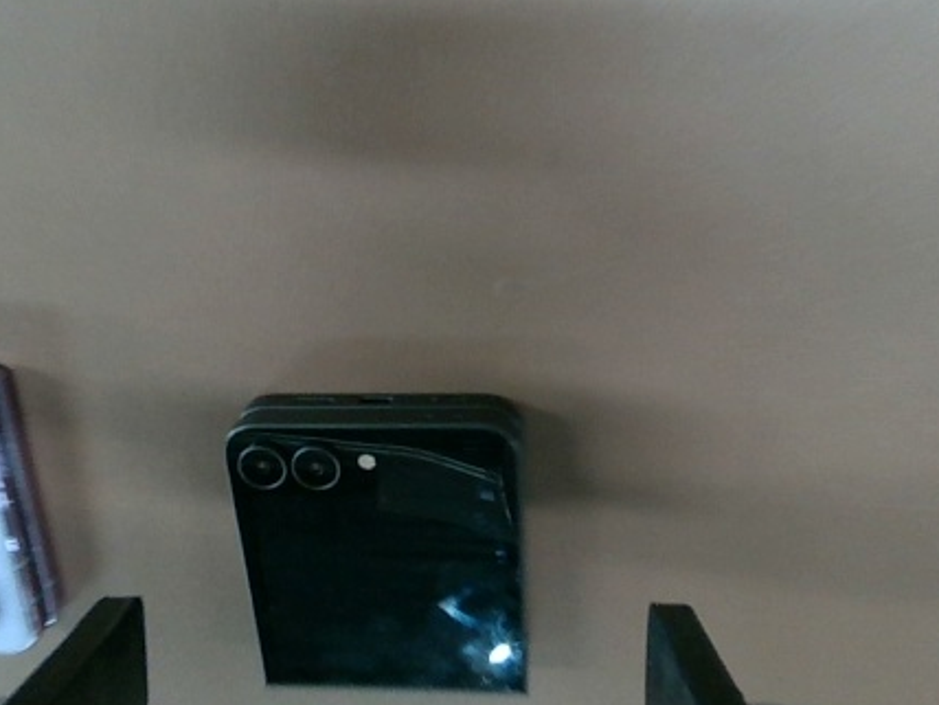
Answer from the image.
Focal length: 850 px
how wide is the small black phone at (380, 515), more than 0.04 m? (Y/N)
Y
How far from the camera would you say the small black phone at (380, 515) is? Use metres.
0.209 m
